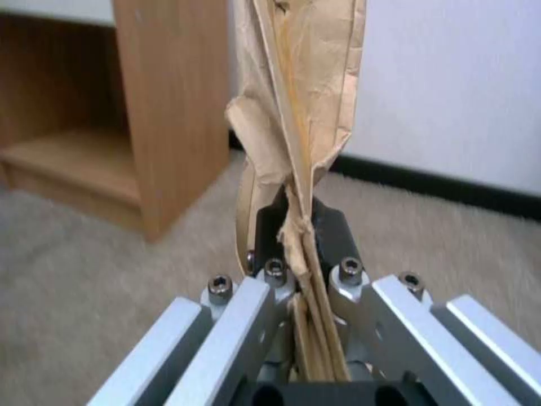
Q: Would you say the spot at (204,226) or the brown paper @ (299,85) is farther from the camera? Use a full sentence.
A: Between the spot at (204,226) and the brown paper @ (299,85), the object deeper in the scene is the spot at (204,226).
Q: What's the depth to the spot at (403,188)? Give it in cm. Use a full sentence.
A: The distance between the lens and the spot at (403,188) is 70.3 centimetres.
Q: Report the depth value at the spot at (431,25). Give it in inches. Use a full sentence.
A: The z-distance from the camera to the spot at (431,25) is 22.9 inches.
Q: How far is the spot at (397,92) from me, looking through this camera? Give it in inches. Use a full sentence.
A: Seen from the camera, the spot at (397,92) lies at a depth of 25.2 inches.
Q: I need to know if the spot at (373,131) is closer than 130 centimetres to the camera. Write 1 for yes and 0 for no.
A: 1
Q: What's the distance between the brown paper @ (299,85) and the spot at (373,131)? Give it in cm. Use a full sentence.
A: As the crow flies, the brown paper @ (299,85) to the spot at (373,131) is 62.0 centimetres.
